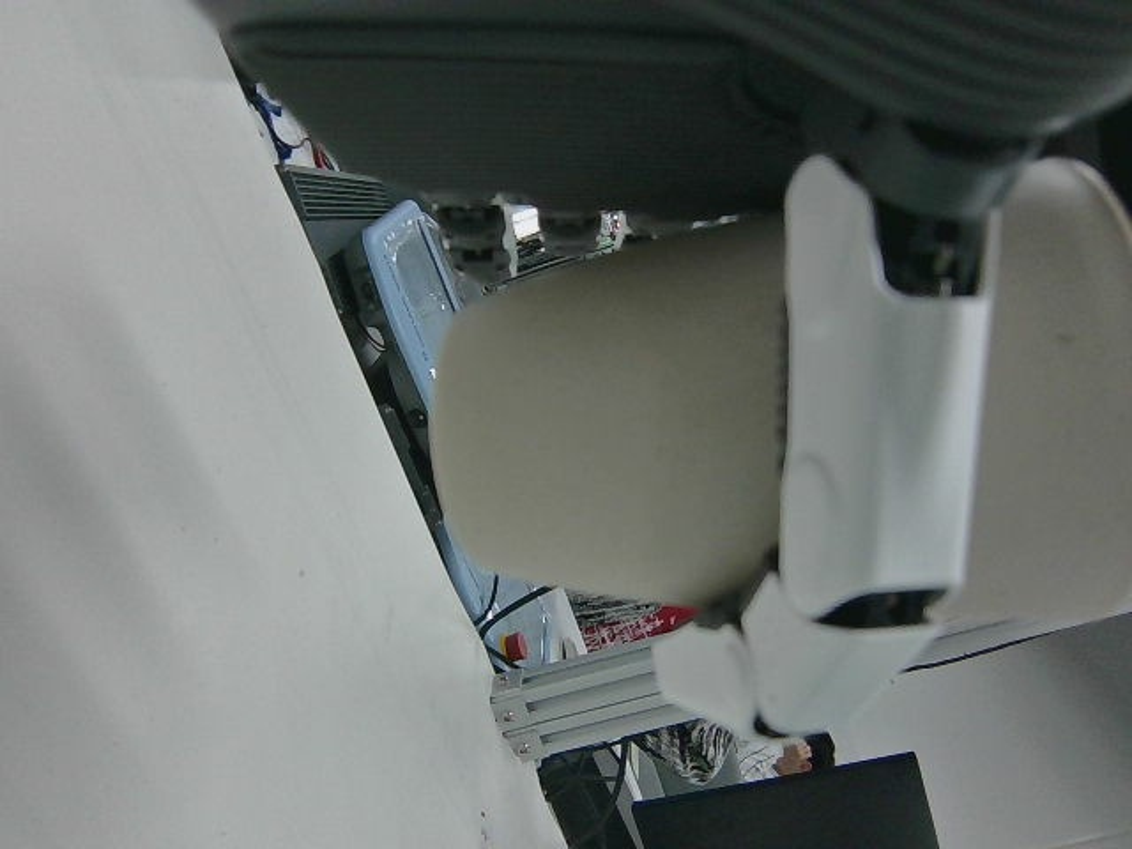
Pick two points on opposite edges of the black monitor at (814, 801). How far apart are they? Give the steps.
True size: about 29.0 cm
Endpoints: (651, 801), (925, 801)
Apparent size = 925 - 651 = 274 px
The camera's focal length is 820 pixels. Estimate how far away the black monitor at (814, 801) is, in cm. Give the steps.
Depth = focal length * true size / apparent size = 820 * 29.0 / 274 = 86.8 cm
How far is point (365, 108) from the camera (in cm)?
8.1
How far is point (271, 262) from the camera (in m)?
0.48
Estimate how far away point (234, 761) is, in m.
0.32
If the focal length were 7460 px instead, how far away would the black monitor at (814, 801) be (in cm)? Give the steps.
Depth = focal length * true size / apparent size = 7460 * 29.0 / 274 = 789.6 cm
